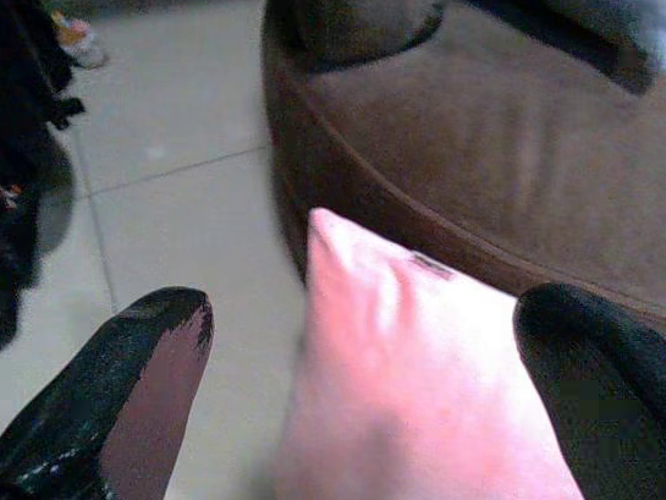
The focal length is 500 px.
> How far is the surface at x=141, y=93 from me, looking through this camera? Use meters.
0.915 m
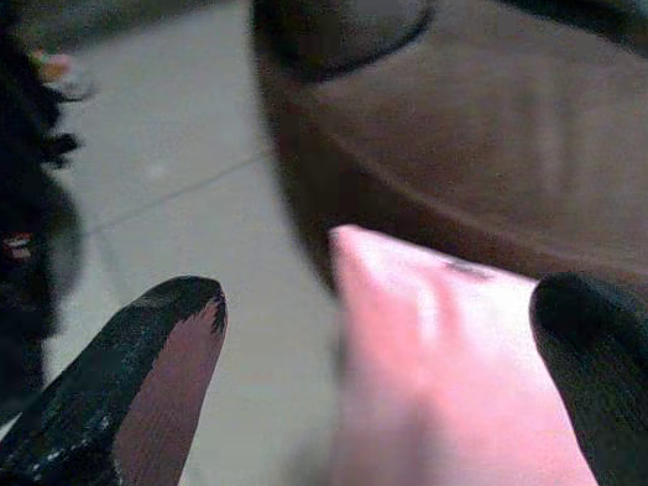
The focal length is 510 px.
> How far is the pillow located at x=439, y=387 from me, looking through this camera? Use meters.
0.302 m
